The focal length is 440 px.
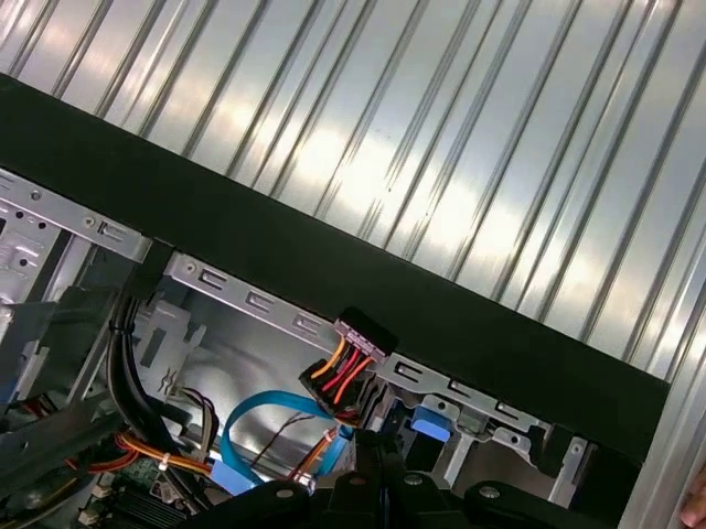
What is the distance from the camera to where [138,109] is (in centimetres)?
36.5

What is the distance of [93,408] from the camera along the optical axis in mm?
266

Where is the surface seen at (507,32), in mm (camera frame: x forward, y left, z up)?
(373, -134, 205)

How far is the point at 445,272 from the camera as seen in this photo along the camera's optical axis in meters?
0.363

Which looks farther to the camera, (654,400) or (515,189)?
(515,189)

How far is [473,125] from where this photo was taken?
36.9 centimetres

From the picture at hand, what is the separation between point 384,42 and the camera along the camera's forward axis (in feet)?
1.214

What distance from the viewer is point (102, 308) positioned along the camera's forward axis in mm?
224

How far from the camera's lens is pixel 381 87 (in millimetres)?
368

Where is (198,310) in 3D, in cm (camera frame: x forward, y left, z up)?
(35.0, 12.5, -3.3)

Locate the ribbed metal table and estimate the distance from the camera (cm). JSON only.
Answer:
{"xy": [441, 132], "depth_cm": 36.8}

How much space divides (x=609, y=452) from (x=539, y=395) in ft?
0.126

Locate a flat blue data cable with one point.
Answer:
(228, 434)

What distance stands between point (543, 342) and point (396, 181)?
0.707ft

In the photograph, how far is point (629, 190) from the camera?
370mm

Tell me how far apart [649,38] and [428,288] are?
36.7 centimetres

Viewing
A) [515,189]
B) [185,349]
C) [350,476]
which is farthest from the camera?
[515,189]

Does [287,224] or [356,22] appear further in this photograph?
[356,22]

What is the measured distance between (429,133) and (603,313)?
21.0 centimetres
